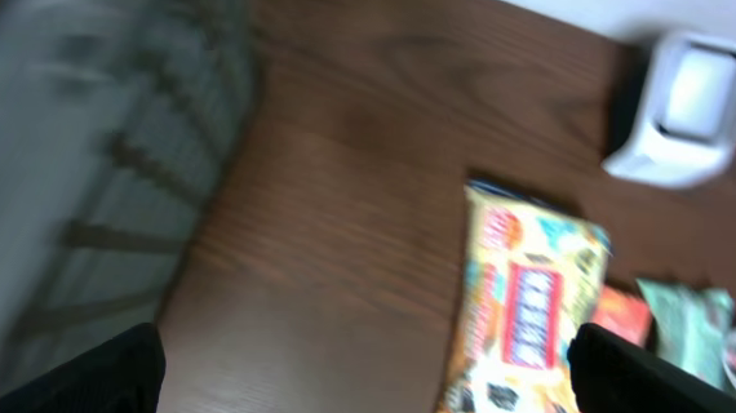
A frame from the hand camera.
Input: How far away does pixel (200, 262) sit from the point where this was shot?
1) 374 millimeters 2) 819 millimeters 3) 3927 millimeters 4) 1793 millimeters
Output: 1)
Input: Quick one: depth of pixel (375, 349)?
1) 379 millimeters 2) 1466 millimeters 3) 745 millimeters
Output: 1)
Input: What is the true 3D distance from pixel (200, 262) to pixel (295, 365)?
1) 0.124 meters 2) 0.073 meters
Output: 1)
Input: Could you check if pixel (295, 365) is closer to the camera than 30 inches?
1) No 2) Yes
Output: 2)
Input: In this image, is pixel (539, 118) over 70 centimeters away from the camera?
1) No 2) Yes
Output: 1)
